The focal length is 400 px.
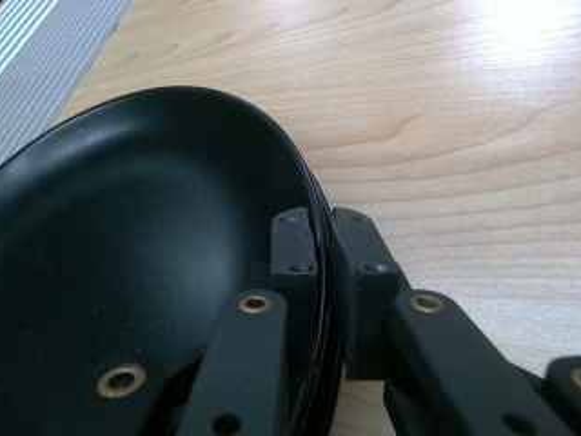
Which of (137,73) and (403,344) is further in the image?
(137,73)

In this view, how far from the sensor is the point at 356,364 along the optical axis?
0.079m

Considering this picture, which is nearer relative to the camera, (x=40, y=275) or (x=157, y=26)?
(x=40, y=275)

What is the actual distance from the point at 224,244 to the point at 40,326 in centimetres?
9.5

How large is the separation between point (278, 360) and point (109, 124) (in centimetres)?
18.4

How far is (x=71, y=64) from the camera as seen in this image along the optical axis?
0.359m

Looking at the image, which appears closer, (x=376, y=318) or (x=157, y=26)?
(x=376, y=318)

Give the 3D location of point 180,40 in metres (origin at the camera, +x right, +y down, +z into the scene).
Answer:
(-0.086, -0.138, 0.306)

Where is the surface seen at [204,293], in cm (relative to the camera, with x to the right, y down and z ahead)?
(-3.4, 2.9, 15.4)

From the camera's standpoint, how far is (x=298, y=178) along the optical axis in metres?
0.117

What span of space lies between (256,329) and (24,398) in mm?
152

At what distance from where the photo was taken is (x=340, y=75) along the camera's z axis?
218 mm

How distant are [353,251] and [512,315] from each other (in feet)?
0.262

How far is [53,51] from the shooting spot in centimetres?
39.0

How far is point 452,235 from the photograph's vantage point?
0.491 ft

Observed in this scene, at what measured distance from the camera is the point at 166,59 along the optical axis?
0.300 metres

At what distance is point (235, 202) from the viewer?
0.539 ft

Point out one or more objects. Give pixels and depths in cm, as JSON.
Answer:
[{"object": "plates", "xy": [111, 237], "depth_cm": 18.6}]
